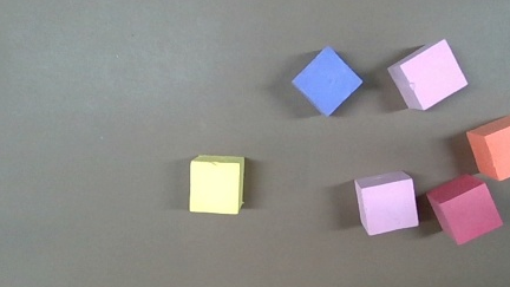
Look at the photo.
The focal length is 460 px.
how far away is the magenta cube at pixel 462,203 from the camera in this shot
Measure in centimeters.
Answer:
55.6 centimeters.
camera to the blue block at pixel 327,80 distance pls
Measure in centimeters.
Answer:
It's 53.0 centimeters away.
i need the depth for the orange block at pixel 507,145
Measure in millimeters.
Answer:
The depth is 544 millimeters.
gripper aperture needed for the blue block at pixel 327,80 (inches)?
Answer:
I'd say 2.3 inches.
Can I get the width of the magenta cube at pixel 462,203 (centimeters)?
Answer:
I'd estimate 6.7 centimeters.
